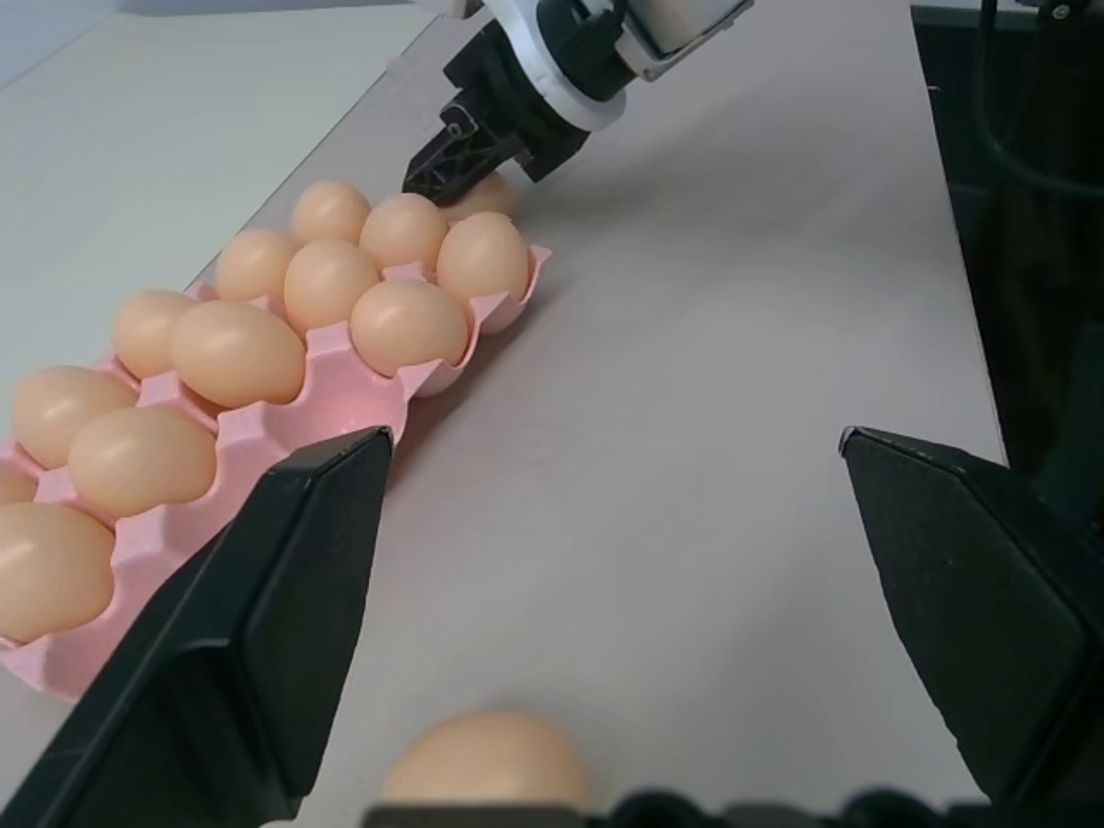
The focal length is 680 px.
Q: How much is the width of the egg @ [238, 357]? Give it in m.
A: 0.047
Q: Give me the range from the camera to the egg @ [238, 357]. Give it in m.
A: 0.247
